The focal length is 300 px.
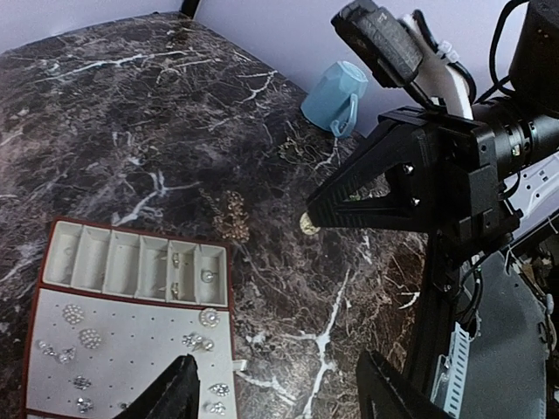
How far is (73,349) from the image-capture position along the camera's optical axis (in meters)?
0.15

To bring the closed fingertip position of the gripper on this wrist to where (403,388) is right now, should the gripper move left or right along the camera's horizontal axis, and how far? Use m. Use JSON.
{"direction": "right", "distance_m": 0.033}

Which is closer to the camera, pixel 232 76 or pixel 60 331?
pixel 60 331

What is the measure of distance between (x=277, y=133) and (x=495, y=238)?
1.175 ft

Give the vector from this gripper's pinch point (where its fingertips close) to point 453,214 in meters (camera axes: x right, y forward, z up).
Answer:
(0.100, 0.056, 0.052)

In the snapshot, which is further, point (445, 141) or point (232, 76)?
point (232, 76)

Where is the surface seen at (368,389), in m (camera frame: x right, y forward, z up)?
(0.026, 0.069, -0.049)

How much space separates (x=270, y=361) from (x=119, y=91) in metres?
0.37

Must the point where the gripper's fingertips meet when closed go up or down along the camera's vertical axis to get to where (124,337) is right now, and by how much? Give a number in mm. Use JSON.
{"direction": "down", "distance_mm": 34}

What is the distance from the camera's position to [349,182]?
165 mm

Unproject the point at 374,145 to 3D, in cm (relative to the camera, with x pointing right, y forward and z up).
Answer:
(6.2, 17.1, 3.9)

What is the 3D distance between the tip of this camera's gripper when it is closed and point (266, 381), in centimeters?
16.1

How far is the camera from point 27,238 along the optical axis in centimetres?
19.6

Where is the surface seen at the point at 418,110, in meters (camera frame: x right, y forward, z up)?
(0.097, 0.174, 0.066)

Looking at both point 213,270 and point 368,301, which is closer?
point 213,270

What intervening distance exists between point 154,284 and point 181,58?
40.0cm

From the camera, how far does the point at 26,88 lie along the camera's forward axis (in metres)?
0.27

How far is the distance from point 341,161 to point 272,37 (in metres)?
0.36

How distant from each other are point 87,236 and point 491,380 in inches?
22.40

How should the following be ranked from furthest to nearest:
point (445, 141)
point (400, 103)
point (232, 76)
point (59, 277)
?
point (400, 103)
point (232, 76)
point (59, 277)
point (445, 141)

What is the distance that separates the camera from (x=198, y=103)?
395mm

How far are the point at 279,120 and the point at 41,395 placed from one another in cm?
44.8

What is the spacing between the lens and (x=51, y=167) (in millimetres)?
242

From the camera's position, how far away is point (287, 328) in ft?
0.86

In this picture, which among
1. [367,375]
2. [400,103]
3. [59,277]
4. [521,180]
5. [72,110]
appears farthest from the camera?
[400,103]

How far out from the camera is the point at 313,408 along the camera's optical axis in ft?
0.74

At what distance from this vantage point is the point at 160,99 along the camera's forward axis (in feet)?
1.20
